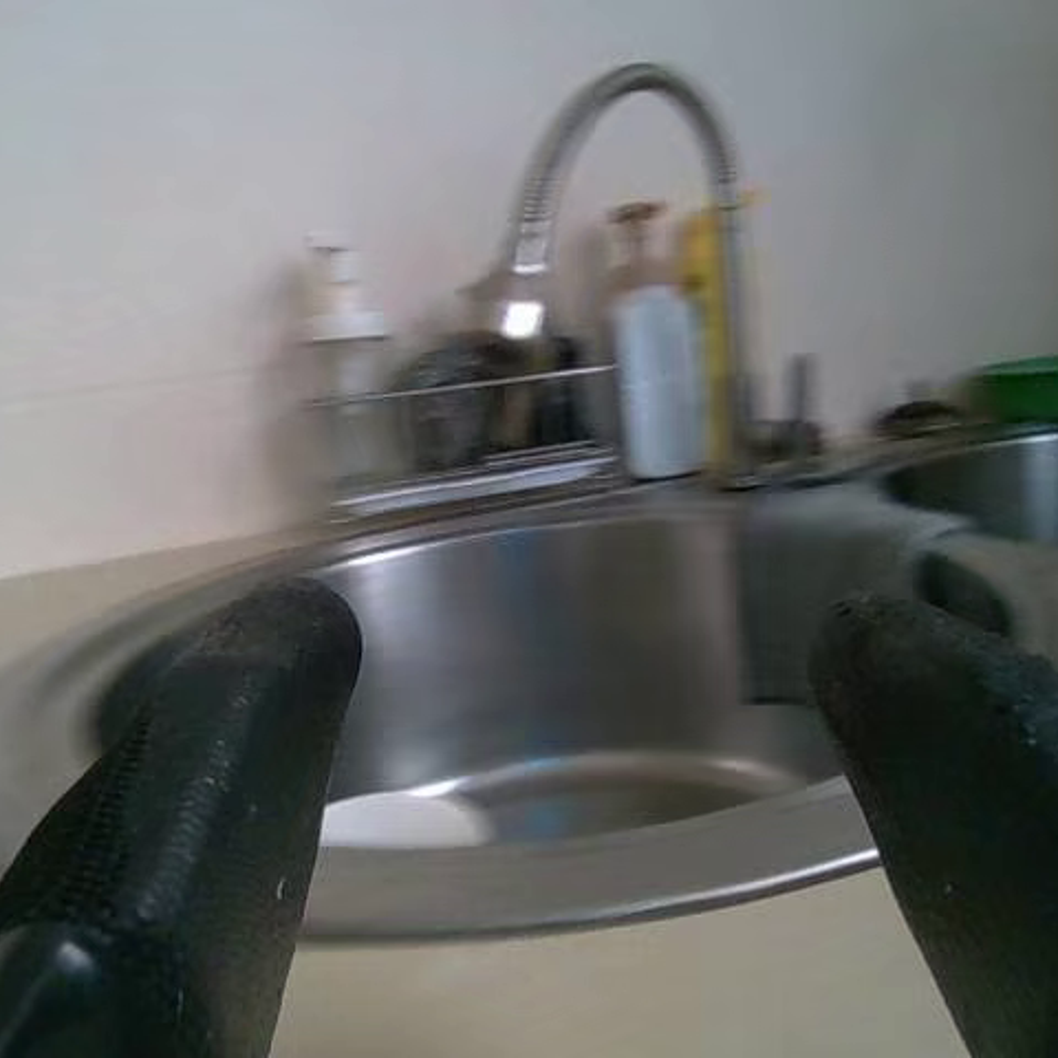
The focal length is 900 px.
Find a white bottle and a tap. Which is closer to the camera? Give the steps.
White bottle: at (649, 314), depth ≈ 63.7 cm
Tap: at (512, 292), depth ≈ 42.0 cm
Depths: 42.0 < 63.7
Closer to the camera: tap
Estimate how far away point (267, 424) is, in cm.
63.8
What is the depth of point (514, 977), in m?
0.156
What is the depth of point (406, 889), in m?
0.190
